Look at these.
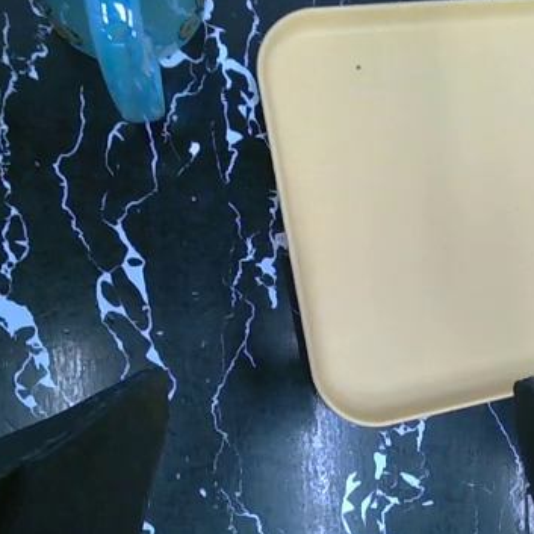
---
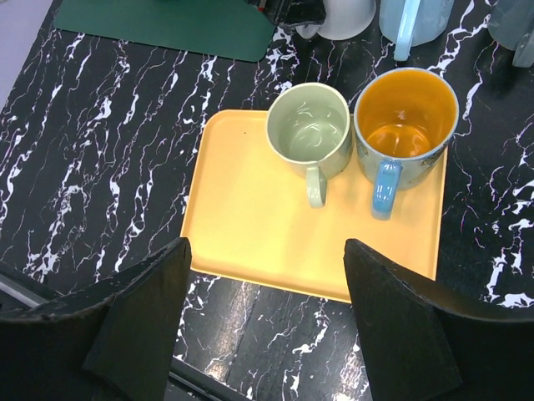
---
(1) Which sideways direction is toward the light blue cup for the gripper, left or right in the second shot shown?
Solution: right
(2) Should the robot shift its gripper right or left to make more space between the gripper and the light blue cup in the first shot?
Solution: right
